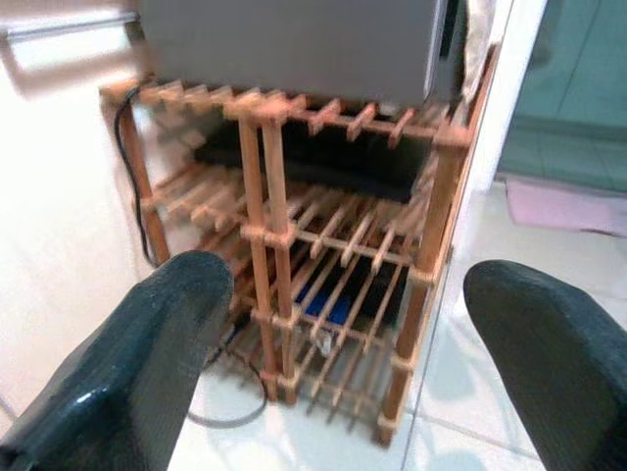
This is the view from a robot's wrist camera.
The depth at the point at (538, 366) is 76 mm.
The extra depth of the point at (350, 208) over the point at (20, 261) is 142 mm.
From the camera's viewpoint, the farther of the point at (548, 411) and the point at (279, 66) is the point at (279, 66).
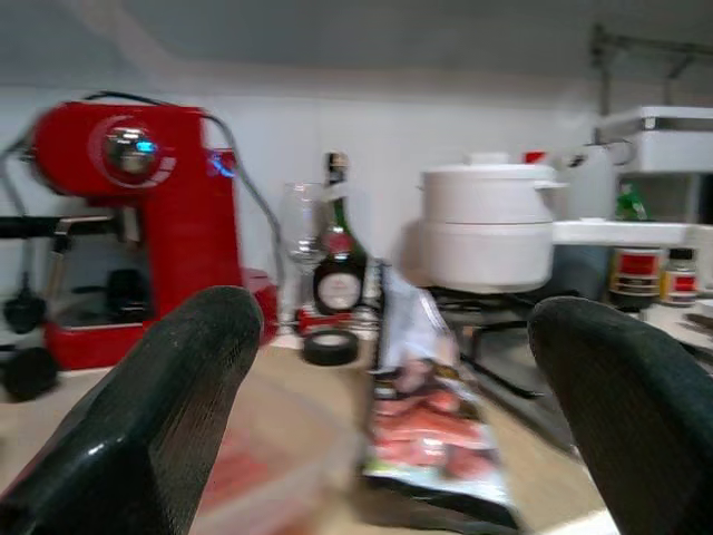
The depth at the point at (598, 356) is 77 mm.
The extra depth of the point at (413, 59) over the wine bottle located at (338, 258) is 145 mm.
From the camera's viewpoint, the farther of the point at (29, 221) and the bag located at (429, 429) is the point at (29, 221).
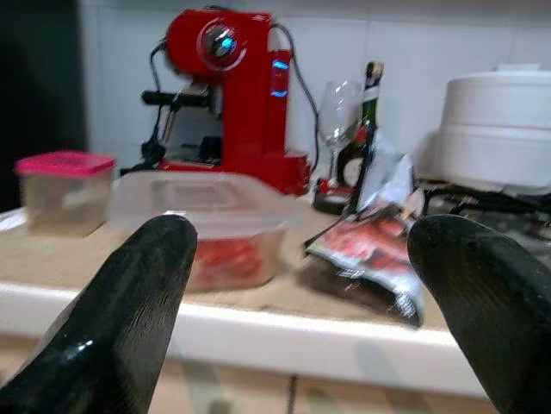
The depth at the point at (192, 61) is 543 mm.
The extra depth of the white pot located at (499, 128) over the crumpled red snack packet located at (374, 249) is 248 mm.
From the camera's viewpoint, the farther of the small pink-lidded tub located at (65, 190) and the point at (475, 164) is the point at (475, 164).
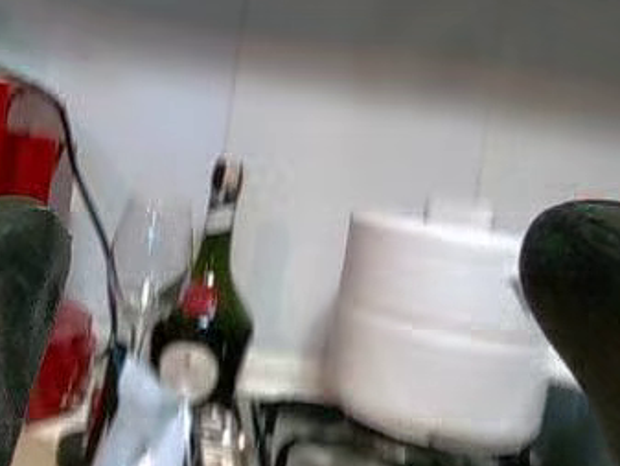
The depth at the point at (468, 402) is 590 mm.
The extra depth of the point at (503, 137) over the point at (137, 317) is 169 mm.
From the camera's viewpoint, the farther of the point at (589, 65) and the point at (19, 393) is the point at (589, 65).
